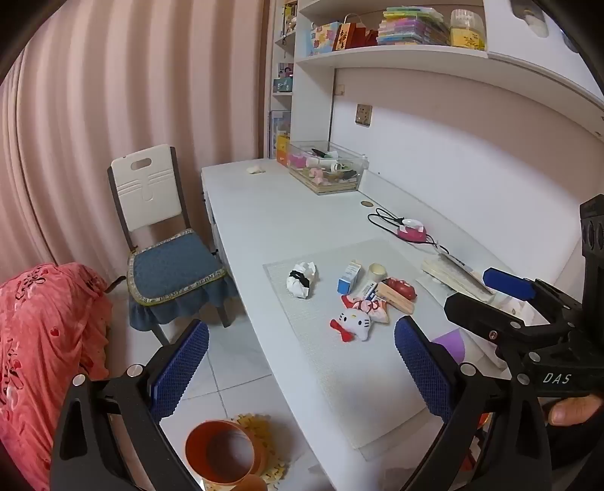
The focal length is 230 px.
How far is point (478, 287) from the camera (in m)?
0.407
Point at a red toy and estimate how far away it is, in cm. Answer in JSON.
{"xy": [402, 288], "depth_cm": 42.1}
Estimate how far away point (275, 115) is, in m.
0.978
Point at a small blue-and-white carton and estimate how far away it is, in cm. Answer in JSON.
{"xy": [349, 278], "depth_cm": 42.5}
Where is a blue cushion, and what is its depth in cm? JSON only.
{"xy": [166, 264], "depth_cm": 87.3}
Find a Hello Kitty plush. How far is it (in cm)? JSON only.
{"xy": [354, 324], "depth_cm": 35.1}
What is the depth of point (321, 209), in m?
0.709
